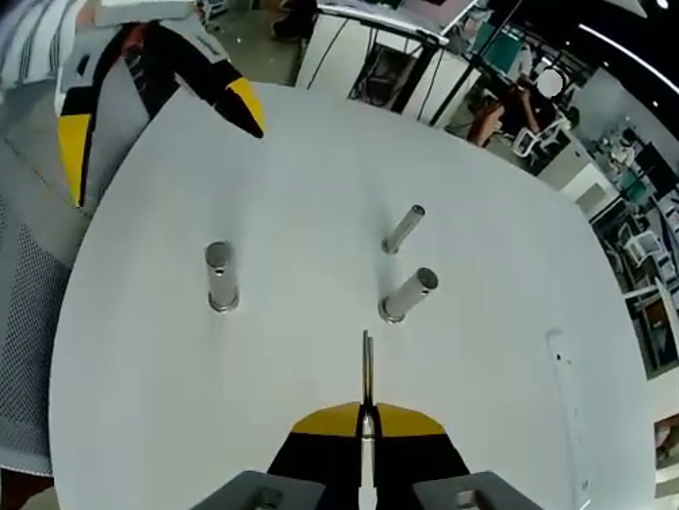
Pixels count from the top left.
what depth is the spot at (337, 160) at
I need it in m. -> around 0.364 metres
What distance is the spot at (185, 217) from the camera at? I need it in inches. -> around 9.8 inches
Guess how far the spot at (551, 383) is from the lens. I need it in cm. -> around 27.6 centimetres
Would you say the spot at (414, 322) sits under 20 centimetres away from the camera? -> no
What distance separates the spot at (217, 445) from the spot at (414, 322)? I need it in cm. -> around 20.5 centimetres
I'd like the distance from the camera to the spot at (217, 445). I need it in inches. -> around 6.1 inches
